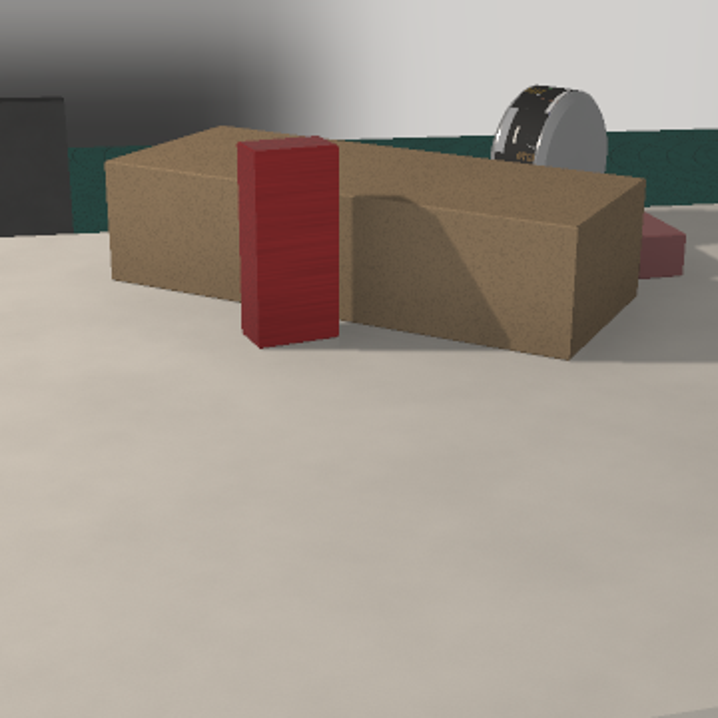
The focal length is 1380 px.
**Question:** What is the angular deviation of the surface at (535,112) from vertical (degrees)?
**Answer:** 52°.

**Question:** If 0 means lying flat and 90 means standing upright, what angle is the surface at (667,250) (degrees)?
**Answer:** 90°.

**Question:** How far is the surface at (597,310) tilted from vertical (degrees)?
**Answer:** 0°.

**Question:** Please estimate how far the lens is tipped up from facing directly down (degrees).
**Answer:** 69°.

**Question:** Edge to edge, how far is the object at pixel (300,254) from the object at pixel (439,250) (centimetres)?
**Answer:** 0.7 centimetres.

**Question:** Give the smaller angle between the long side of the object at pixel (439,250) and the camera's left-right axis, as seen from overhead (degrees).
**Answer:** 27°.

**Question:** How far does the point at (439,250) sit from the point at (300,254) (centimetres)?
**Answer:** 6.3 centimetres.

